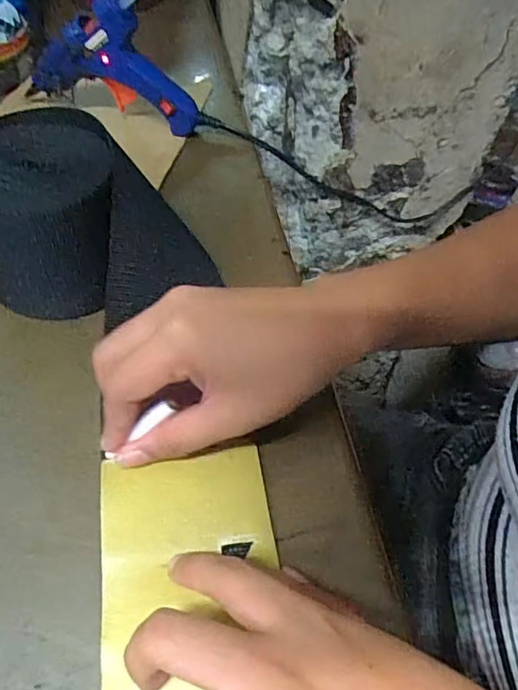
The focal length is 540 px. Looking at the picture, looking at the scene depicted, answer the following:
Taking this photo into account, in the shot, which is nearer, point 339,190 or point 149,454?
point 149,454

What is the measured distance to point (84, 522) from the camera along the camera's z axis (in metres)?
0.251

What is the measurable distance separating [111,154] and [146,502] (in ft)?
0.632

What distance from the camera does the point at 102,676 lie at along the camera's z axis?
0.218 m

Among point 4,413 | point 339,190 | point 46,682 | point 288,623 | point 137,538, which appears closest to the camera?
point 288,623

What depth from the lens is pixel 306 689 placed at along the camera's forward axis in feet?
0.501

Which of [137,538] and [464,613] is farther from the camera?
[464,613]

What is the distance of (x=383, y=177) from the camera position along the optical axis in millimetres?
462

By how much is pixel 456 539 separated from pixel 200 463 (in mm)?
163

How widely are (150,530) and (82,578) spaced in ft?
0.110

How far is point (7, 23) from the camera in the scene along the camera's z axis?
49.1cm

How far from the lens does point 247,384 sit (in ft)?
0.758

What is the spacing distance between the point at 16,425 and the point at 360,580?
0.186 m

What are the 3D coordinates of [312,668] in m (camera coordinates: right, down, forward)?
(0.015, 0.093, 0.158)

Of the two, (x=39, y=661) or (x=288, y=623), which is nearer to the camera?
(x=288, y=623)

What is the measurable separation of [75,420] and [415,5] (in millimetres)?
336

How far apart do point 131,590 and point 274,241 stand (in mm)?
227

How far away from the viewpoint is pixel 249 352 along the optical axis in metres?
0.230

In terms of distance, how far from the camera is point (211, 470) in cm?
26.3

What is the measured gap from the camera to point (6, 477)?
26.3 centimetres

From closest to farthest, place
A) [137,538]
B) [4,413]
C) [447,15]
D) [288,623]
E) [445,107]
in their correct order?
[288,623] → [137,538] → [4,413] → [447,15] → [445,107]

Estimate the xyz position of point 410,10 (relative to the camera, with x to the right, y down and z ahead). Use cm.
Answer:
(10.0, -22.2, 34.8)

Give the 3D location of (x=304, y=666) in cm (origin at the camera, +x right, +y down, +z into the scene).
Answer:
(1.3, 9.2, 15.9)
